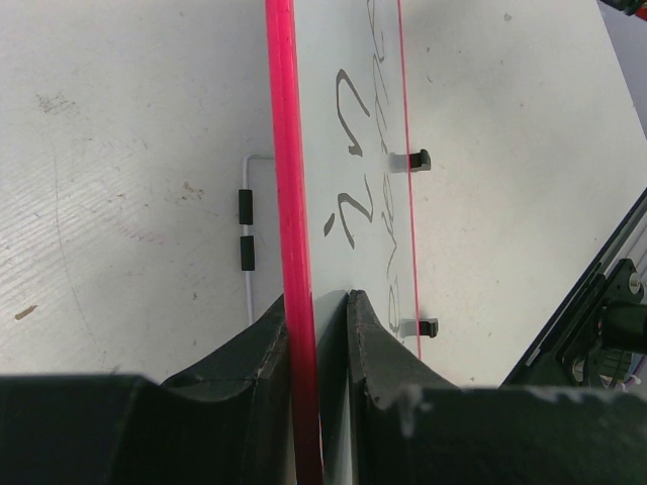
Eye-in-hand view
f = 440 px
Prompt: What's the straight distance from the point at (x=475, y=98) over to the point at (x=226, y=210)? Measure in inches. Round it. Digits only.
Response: 11

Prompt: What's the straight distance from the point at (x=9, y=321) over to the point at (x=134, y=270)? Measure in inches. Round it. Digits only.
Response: 3

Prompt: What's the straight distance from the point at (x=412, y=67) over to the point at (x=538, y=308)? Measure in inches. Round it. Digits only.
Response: 12

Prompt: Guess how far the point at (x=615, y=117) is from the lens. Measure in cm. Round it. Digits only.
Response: 58

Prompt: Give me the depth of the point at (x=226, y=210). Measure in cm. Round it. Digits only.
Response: 33

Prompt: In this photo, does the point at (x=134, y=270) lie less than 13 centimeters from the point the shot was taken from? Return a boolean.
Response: False

